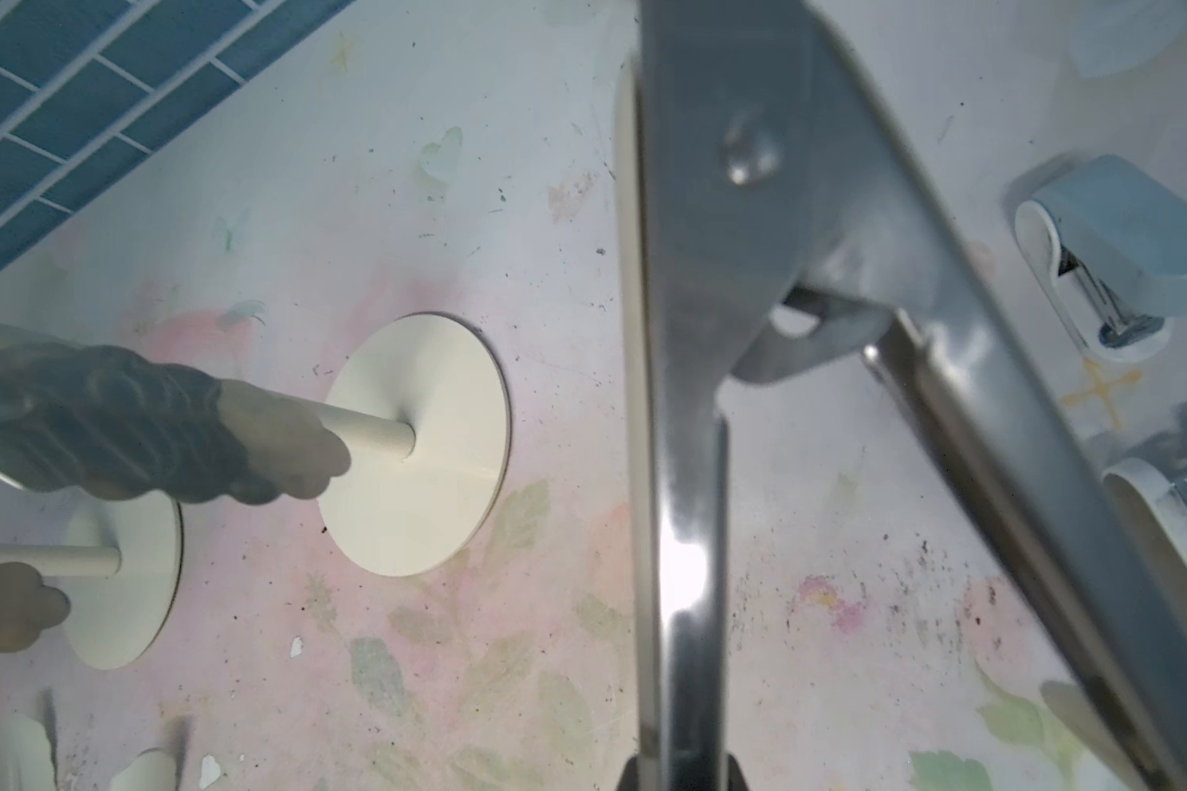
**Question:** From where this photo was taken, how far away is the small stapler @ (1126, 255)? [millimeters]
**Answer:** The small stapler @ (1126, 255) appears at a camera distance of 164 mm.

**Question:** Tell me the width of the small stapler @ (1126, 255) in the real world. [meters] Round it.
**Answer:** Measured across, the small stapler @ (1126, 255) comes to 0.06 m.

